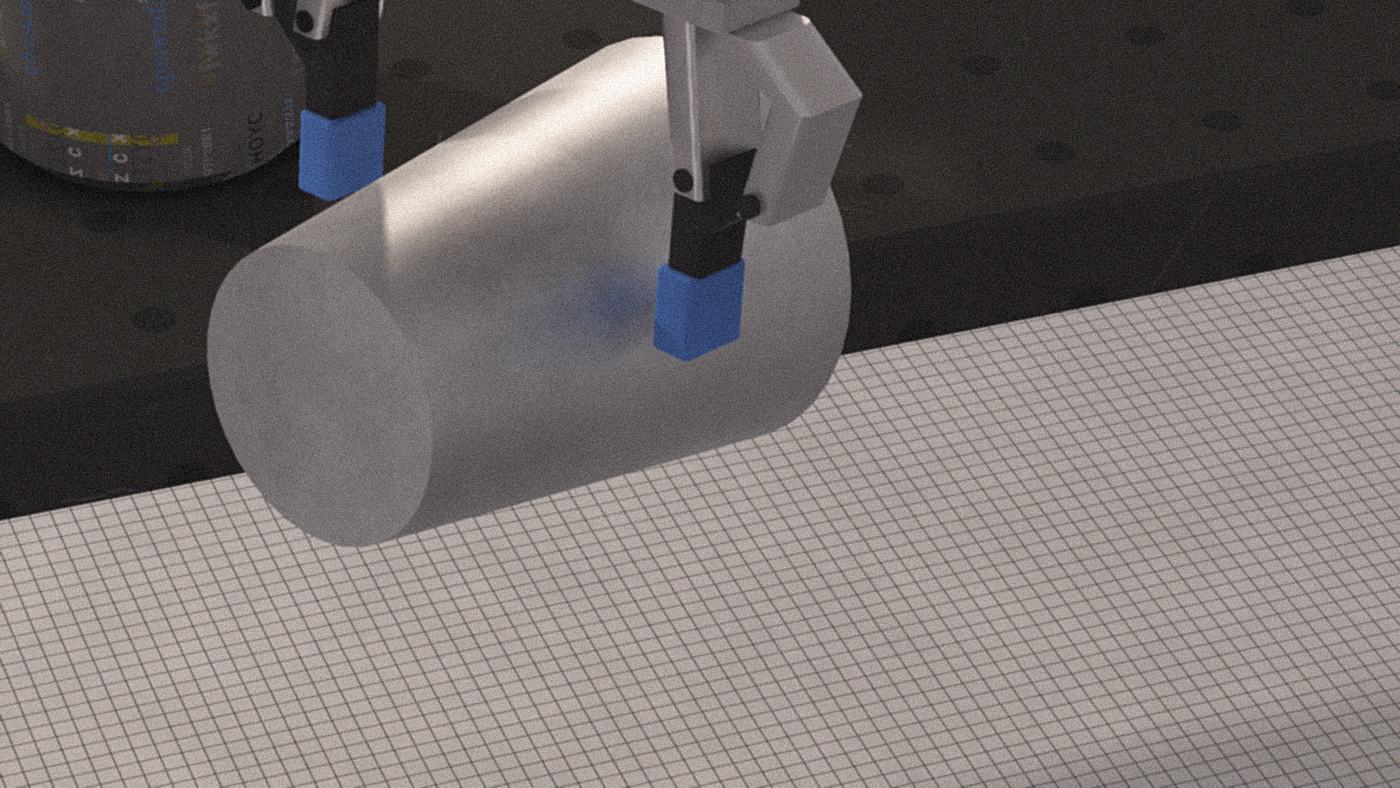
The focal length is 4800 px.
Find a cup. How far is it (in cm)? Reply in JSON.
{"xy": [508, 321], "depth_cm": 87.0}
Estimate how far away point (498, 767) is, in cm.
235.9
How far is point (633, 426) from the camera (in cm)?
89.8
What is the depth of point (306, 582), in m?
2.485
